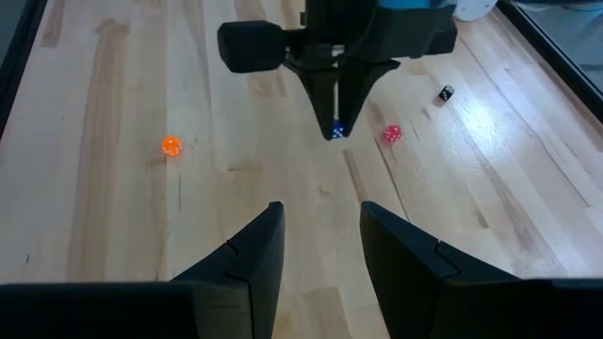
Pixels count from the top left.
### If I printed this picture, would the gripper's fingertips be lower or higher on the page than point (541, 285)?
higher

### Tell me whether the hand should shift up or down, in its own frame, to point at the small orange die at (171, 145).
down

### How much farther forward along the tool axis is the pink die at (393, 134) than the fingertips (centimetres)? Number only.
24.1

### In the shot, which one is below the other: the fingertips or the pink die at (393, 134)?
the fingertips

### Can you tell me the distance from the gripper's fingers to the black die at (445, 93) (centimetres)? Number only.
36.2

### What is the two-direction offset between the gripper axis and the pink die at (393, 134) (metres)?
right 0.093; down 0.031

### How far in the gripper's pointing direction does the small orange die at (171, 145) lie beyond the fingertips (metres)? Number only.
0.182

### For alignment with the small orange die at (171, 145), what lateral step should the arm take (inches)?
left 5.2

